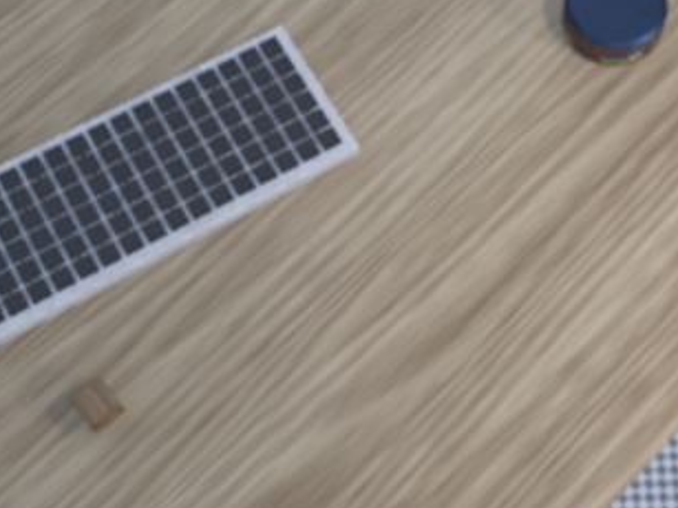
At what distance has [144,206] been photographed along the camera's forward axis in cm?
98.3

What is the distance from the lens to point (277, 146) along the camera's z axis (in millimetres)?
994

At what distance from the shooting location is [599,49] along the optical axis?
994 millimetres

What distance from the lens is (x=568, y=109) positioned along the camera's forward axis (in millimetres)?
1005

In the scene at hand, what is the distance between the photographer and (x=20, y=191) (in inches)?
39.21
